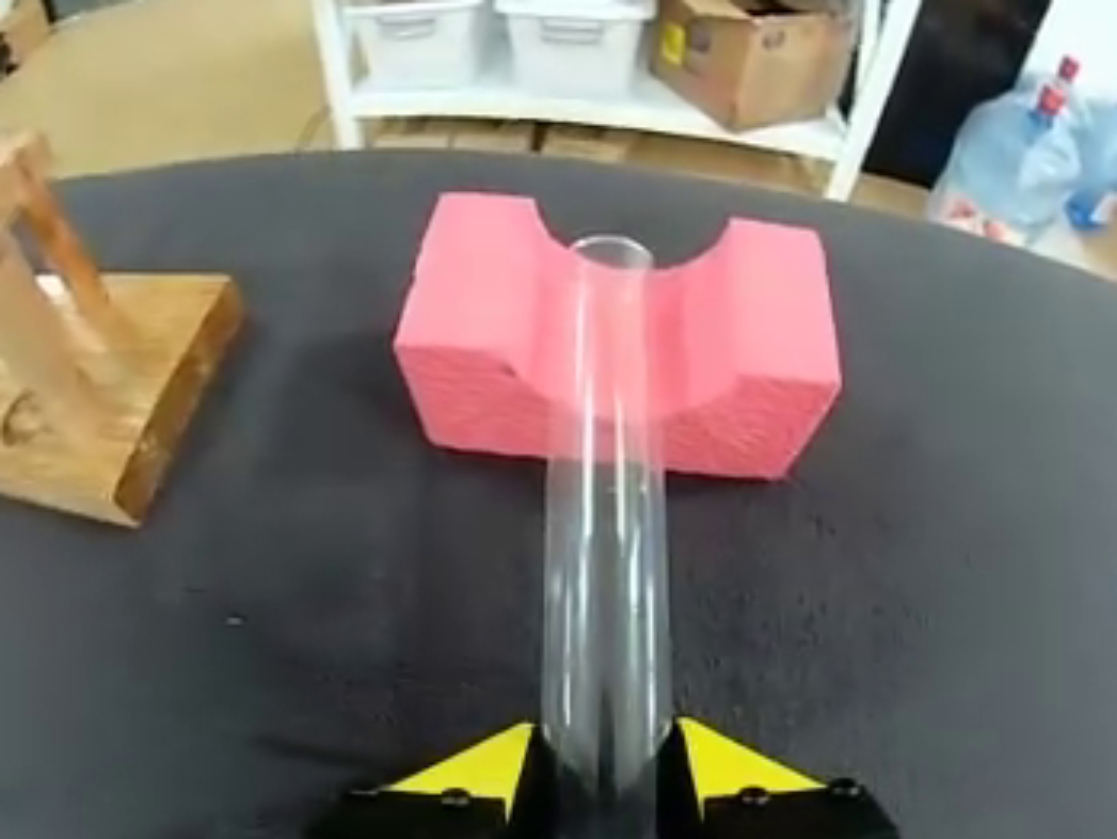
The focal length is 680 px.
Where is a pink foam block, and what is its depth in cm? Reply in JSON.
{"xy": [740, 328], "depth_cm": 12.2}
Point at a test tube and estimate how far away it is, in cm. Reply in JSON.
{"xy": [603, 491], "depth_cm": 11.5}
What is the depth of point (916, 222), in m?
0.209
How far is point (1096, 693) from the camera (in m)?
0.131
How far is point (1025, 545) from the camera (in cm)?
14.9
